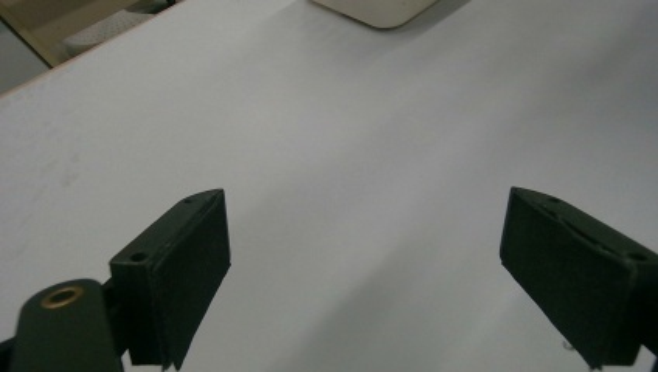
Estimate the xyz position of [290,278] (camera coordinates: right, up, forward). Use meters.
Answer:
(-0.019, -0.045, 0.166)

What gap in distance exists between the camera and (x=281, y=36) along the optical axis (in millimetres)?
298

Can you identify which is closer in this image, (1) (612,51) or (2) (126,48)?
(1) (612,51)

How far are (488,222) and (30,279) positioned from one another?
10.13 inches

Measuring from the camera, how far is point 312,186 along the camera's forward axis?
19.6 cm

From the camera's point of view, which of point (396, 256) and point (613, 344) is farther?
point (396, 256)

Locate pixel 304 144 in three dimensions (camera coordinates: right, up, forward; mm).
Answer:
(-16, 27, 216)

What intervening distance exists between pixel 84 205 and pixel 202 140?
0.088 m

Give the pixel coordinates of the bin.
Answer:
(380, 11)

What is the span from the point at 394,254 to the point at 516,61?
161 millimetres

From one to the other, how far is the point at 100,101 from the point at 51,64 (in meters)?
1.132

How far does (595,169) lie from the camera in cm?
16.8

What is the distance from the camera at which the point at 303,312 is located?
15.5 cm

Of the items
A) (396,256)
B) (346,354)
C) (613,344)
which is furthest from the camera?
(396,256)

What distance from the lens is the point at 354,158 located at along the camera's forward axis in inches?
7.94

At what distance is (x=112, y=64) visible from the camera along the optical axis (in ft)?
1.077

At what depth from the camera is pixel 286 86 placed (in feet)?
0.838

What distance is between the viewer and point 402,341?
0.140m
